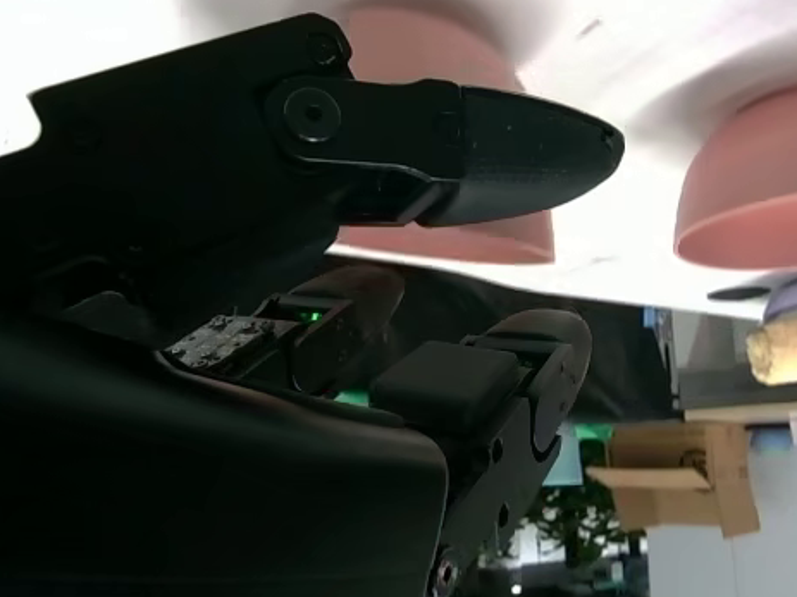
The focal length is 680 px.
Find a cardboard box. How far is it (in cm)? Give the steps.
Pixel: (675, 472)
Opposite edges: (594, 480), (747, 480)
Apparent span = 747 - 594 = 153 px
Real span: about 42.9 cm
Depth = focal length * real span / apparent span = 680 * 42.9 / 153 = 190.7 cm
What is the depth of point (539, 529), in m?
3.729
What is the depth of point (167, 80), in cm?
7.6
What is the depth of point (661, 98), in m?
0.308
